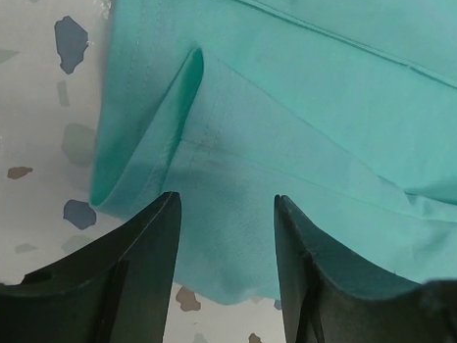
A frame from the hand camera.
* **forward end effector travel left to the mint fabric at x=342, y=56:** 0.09 meters
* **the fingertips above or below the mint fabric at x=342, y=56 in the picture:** below
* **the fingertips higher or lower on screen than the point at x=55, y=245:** higher
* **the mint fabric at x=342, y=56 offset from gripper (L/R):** right by 0.06 meters
